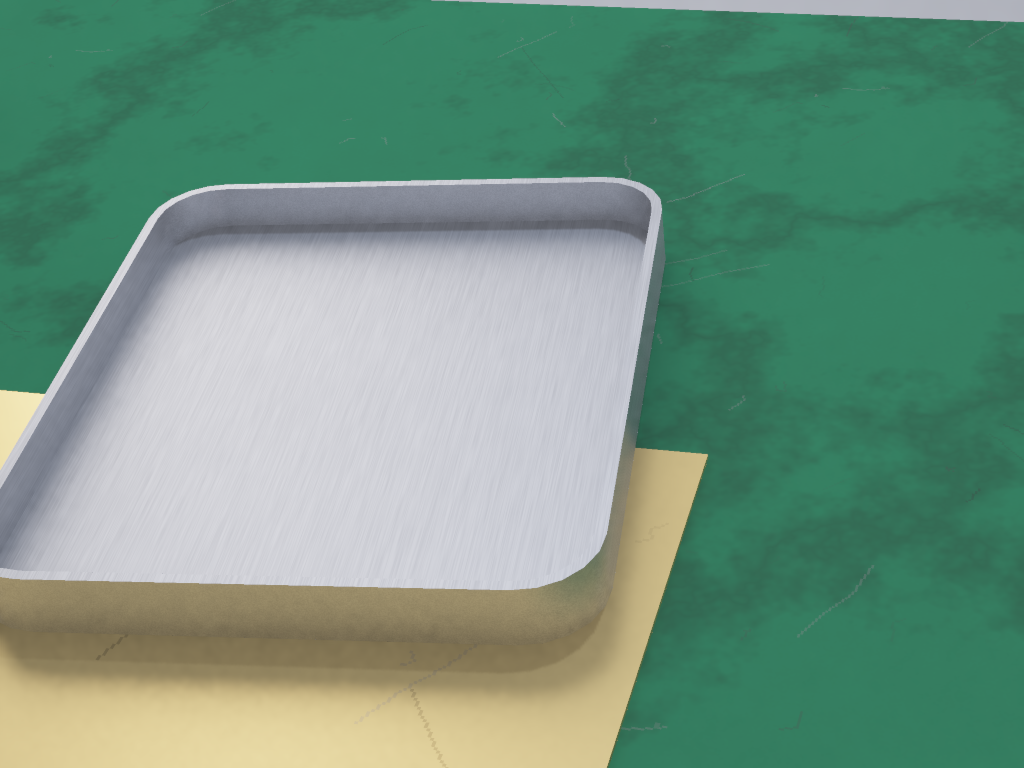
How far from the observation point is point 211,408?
410 mm

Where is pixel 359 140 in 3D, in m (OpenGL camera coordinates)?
(-0.042, 0.067, -0.514)

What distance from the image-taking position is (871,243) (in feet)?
1.452

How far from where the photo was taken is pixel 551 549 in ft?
1.178

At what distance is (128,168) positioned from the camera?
1.690 feet

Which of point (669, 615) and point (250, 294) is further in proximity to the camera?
point (250, 294)

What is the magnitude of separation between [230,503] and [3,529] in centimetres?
4.6

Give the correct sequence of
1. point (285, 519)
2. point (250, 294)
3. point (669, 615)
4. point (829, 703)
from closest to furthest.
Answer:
1. point (829, 703)
2. point (669, 615)
3. point (285, 519)
4. point (250, 294)

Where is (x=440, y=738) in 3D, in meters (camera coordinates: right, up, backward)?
(-0.013, -0.062, -0.326)

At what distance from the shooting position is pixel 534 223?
459mm

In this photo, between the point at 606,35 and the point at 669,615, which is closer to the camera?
the point at 669,615

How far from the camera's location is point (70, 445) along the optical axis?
404 millimetres

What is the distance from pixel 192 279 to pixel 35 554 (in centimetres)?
10.2

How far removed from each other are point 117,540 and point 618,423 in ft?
0.341

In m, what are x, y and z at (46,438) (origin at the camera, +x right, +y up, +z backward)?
(-0.100, -0.012, -0.398)

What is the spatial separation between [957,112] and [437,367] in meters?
0.168

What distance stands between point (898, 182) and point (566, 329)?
102mm

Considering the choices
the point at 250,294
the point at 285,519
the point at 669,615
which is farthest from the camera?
the point at 250,294

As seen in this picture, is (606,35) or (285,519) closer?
(285,519)

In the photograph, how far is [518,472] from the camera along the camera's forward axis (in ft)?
1.245

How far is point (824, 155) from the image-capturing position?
479mm

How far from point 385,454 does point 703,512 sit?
6.8cm

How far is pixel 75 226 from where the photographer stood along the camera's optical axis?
0.492 metres
